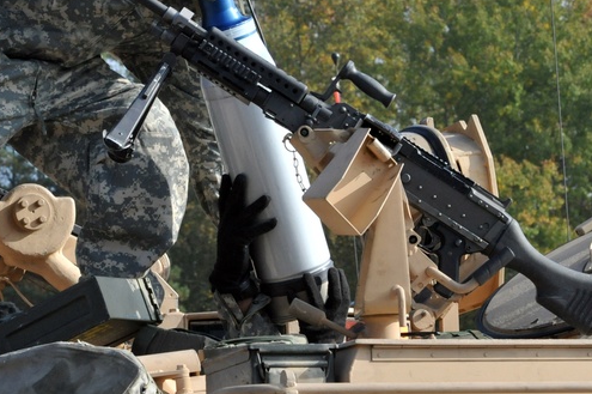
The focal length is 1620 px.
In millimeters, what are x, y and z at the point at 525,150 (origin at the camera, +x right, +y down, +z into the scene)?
(4613, -945, 33054)

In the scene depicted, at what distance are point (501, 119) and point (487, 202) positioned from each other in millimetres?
28071

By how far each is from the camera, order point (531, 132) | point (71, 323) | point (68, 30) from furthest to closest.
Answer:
point (531, 132) → point (68, 30) → point (71, 323)

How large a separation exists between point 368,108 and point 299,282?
94.3 ft

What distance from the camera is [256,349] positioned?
3865 millimetres

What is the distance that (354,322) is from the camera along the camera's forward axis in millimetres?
5140

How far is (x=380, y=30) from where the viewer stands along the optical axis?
37220 mm

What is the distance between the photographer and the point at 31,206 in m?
7.08

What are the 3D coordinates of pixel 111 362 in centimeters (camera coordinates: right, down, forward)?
(-42, 38, 371)

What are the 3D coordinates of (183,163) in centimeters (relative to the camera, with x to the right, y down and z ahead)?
(-41, -12, 589)

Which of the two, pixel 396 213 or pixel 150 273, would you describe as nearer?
pixel 396 213

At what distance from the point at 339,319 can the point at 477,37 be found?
2965 centimetres

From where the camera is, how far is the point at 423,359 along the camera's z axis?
389 centimetres

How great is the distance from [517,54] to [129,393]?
3134 centimetres

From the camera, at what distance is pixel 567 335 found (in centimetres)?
550

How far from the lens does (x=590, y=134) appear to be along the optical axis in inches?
1277

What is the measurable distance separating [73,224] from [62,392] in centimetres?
344

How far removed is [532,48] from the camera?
3432 centimetres

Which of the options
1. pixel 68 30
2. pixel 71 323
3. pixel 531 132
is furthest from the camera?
pixel 531 132

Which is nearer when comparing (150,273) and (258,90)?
(258,90)

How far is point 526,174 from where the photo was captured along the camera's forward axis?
99.5ft

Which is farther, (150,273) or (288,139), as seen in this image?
(150,273)

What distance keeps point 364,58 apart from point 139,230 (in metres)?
30.1
